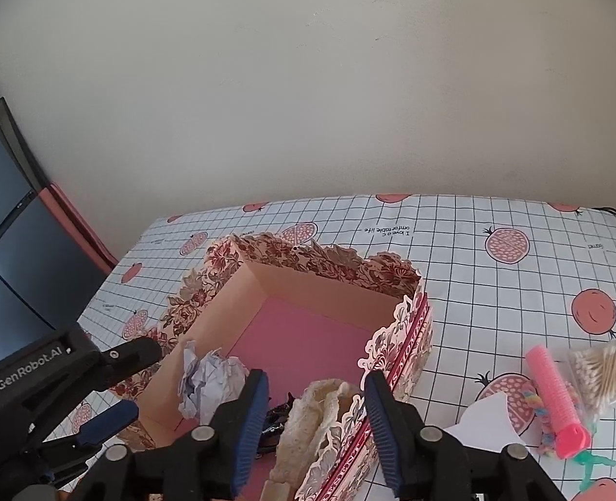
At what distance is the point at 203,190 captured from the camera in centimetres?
74.6

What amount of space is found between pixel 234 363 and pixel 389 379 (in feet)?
0.544

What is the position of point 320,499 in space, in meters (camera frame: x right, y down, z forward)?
(0.007, 0.145, 0.129)

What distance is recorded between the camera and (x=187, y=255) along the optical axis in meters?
0.583

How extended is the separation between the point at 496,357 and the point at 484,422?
3.11 inches

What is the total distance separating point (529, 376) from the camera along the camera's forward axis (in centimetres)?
20.4

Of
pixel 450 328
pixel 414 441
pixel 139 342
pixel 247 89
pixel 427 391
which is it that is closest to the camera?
pixel 414 441

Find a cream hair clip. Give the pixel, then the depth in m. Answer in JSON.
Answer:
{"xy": [275, 493], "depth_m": 0.185}

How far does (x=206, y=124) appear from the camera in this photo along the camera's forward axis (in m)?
0.594

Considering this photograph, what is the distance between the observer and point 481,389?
8.58 inches

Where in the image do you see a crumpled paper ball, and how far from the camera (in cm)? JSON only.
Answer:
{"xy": [206, 379], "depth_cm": 26.0}

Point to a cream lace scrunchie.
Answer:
(312, 417)

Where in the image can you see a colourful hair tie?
(543,411)

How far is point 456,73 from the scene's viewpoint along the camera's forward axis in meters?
0.350

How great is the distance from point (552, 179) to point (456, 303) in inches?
12.95

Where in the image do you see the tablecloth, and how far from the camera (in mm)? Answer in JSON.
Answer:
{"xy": [478, 267], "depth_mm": 321}

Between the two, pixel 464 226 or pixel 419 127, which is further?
pixel 419 127

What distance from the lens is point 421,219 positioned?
0.419 metres

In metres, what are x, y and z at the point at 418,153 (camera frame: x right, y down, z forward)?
(0.188, -0.174, 0.474)

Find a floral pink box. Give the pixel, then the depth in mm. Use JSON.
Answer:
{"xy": [322, 267], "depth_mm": 279}

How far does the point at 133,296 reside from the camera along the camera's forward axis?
0.556 m

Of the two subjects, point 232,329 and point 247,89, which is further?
point 247,89

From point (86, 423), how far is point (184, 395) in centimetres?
13.0
